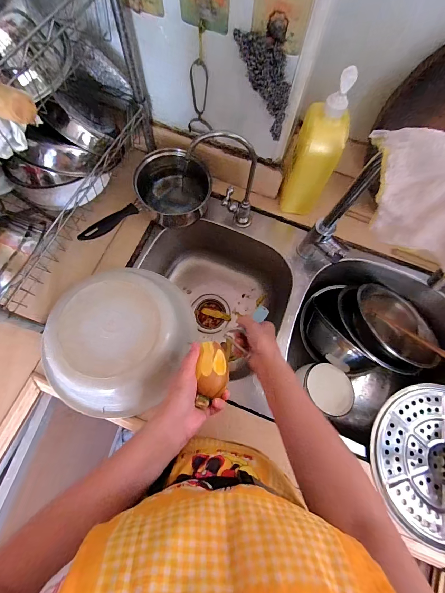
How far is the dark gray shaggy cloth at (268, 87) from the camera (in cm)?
42.0
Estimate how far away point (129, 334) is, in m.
0.442
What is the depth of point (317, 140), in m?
0.482
